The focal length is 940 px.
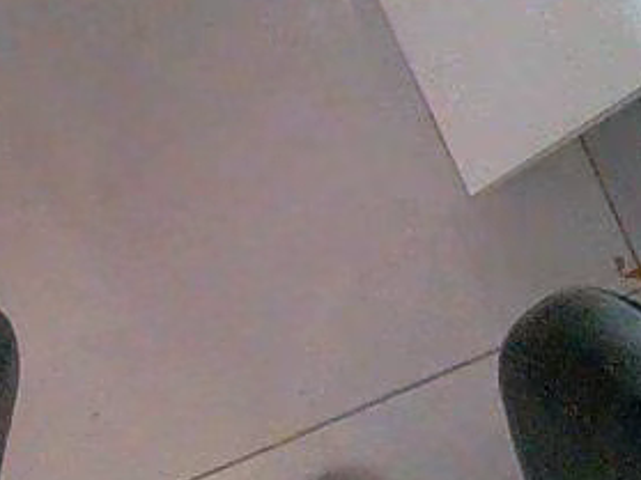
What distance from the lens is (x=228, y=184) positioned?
0.63 meters

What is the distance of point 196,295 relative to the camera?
618 millimetres

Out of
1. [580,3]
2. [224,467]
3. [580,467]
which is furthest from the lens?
[224,467]

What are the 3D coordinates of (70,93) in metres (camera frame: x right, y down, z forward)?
(-0.170, -0.100, 0.626)

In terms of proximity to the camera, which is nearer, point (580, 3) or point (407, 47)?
point (580, 3)

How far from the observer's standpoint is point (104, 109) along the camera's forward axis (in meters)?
0.63

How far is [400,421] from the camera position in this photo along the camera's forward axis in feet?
2.02

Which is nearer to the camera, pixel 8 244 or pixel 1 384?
pixel 1 384

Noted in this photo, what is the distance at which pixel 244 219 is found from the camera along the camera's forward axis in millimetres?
625

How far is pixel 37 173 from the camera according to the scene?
61.9 centimetres

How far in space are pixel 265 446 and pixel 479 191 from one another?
21.6 centimetres

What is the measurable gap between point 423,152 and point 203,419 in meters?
0.23

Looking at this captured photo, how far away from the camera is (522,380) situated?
0.10 metres

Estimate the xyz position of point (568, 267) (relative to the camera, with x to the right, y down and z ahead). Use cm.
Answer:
(16.0, 1.9, 63.8)

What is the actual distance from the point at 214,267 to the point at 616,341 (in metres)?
0.54

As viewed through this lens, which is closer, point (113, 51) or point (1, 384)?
point (1, 384)

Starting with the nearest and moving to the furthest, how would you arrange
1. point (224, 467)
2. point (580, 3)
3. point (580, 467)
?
point (580, 467) < point (580, 3) < point (224, 467)

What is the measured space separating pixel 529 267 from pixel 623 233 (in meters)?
0.07

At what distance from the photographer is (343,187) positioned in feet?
2.07

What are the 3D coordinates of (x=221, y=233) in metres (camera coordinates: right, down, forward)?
(-0.067, -0.004, 0.623)

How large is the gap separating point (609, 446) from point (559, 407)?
0.01 metres

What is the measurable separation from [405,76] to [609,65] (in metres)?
0.28

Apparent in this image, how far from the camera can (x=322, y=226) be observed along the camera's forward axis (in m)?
0.63
